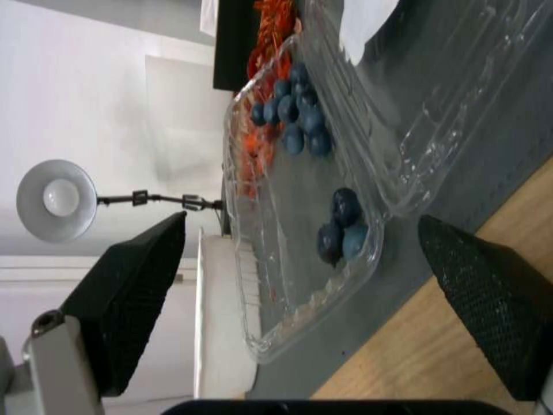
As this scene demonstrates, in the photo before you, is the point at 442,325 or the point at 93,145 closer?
the point at 442,325

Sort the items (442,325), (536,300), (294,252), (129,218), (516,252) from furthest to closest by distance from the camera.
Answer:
(129,218) → (294,252) → (442,325) → (516,252) → (536,300)

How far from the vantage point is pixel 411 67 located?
146 millimetres

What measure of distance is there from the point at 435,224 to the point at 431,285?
2.7cm

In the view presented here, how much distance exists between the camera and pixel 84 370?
64mm

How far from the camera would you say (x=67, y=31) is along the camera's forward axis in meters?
0.66

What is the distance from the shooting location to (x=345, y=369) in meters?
0.19

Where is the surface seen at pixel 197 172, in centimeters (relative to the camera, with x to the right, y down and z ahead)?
(-27.8, -10.1, 97.5)

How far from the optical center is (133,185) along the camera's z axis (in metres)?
0.96

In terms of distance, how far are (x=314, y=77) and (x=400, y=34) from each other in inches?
4.71

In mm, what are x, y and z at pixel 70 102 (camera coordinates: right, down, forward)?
(-565, -222, 758)

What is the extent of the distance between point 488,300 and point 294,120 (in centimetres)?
22.3

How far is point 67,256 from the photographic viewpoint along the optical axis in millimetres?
994

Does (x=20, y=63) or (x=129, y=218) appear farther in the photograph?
(x=129, y=218)

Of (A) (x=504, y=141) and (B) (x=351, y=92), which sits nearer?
(A) (x=504, y=141)

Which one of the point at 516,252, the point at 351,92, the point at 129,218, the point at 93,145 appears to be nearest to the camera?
the point at 516,252

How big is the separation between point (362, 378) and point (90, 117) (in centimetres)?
89.4

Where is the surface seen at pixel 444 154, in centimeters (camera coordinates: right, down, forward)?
(7.5, -1.9, 12.4)

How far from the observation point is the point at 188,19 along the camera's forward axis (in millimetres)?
756

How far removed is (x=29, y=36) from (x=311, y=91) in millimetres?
755

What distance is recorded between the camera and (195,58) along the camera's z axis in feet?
2.42

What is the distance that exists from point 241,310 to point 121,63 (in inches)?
24.44

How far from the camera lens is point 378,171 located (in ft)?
0.55
